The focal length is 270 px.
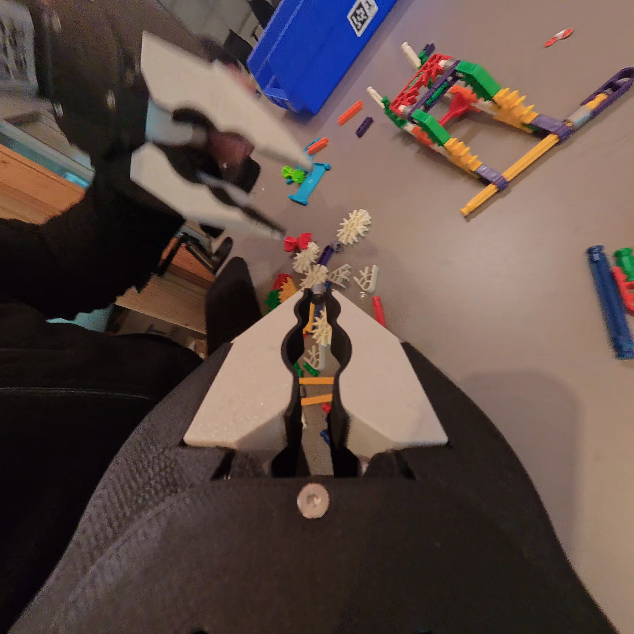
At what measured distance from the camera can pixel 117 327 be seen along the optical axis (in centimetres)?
270.5

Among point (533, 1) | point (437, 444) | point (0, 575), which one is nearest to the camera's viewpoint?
point (437, 444)

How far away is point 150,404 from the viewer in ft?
0.845

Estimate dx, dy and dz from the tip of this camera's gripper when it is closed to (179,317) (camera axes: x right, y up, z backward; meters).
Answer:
(-0.397, -0.017, -0.614)

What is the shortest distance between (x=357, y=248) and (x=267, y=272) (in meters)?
0.153

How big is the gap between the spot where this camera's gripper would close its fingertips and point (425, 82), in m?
0.205

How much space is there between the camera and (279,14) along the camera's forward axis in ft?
1.622

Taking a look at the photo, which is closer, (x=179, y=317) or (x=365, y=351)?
(x=365, y=351)

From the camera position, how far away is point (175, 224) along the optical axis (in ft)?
1.047

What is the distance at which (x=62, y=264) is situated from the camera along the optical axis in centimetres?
32.0

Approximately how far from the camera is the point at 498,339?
14.7 cm

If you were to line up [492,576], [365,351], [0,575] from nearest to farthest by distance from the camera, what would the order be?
1. [492,576]
2. [365,351]
3. [0,575]

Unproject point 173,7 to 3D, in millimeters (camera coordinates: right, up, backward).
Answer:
(-2200, 4746, -4078)

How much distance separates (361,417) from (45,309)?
1.454 ft

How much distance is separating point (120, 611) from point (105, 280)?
40.1 cm

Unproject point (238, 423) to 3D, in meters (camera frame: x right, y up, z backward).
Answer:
(-0.020, -0.027, -0.067)

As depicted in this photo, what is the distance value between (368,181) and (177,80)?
7.72 inches

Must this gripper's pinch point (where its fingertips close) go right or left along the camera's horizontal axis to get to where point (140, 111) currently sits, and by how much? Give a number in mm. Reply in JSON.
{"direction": "left", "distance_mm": 104}

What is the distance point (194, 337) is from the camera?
2565 millimetres

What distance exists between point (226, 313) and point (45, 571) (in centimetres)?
25.9

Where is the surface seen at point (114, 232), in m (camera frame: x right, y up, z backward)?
(-0.228, 0.095, -0.299)

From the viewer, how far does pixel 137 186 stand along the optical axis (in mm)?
165

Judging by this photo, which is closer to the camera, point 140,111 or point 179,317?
point 140,111

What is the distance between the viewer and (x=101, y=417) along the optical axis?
219 millimetres

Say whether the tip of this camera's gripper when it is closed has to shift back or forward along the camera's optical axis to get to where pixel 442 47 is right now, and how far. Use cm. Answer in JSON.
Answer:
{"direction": "forward", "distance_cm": 12.5}

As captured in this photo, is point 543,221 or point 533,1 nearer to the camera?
point 543,221

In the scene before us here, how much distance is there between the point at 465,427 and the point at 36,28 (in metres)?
0.264
